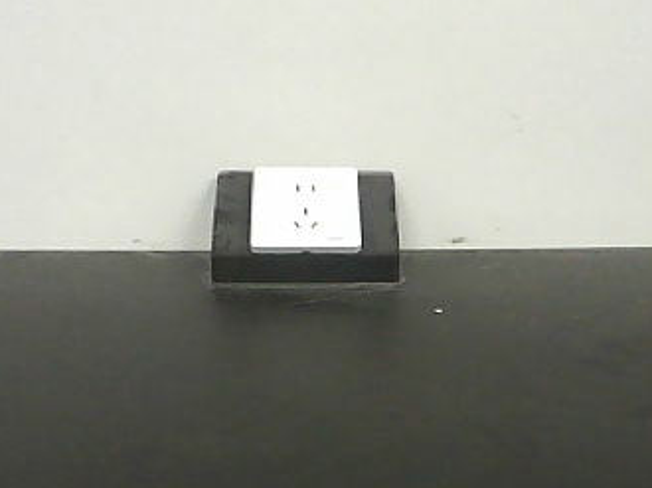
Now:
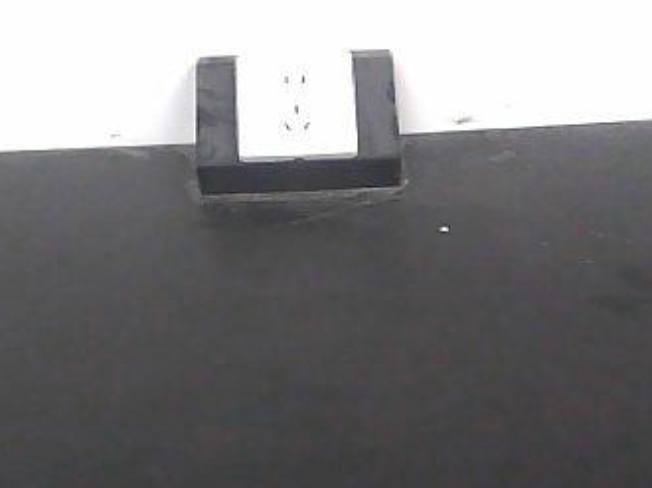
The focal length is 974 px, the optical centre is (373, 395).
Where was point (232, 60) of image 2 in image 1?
[249, 173]
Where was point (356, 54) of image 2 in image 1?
[362, 172]
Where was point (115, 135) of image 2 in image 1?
[137, 240]
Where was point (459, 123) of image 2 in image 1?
[453, 243]
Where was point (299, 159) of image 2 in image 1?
[306, 251]
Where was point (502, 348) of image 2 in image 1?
[491, 391]
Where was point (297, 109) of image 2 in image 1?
[306, 211]
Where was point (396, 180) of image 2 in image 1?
[394, 277]
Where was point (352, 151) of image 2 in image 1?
[356, 246]
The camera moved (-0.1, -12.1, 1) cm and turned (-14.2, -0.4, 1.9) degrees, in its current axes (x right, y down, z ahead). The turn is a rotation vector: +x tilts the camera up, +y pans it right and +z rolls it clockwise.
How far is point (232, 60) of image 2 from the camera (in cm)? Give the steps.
Same point in image 1: (249, 173)
Lens distortion: small
With the camera's turn undone = (249, 173) rotated by (14.2, 0.4, -1.9) degrees = (232, -97)
Disparity in y = -97 - 60 = -157 px
Pixels from centre = -97 - 395 = -492 px
Depth = (focal length × move down - pixels from centre × move ahead) / disparity = (974 × (-12.1) - (-492) × 1) / (-157) = (-11785.4 - (-492)) / (-157) = -11293.4 / (-157) = 71.9 cm
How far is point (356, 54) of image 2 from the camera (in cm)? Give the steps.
Same point in image 1: (362, 172)
Lens distortion: small
With the camera's turn undone = (362, 172) rotated by (14.2, 0.4, -1.9) degrees = (356, -103)
Disparity in y = -103 - 54 = -157 px
Pixels from centre = -103 - 395 = -498 px
Depth = (focal length × move down - pixels from centre × move ahead) / disparity = (974 × (-12.1) - (-498) × 1) / (-157) = (-11785.4 - (-498)) / (-157) = -11287.4 / (-157) = 71.9 cm
